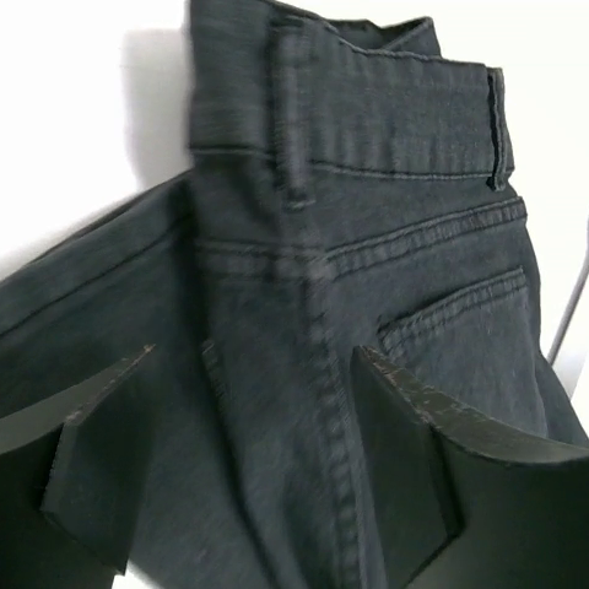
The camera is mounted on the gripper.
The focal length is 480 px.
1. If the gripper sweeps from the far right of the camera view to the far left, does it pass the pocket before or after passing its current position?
Before.
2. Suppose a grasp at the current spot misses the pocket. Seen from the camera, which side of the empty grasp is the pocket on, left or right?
Right.
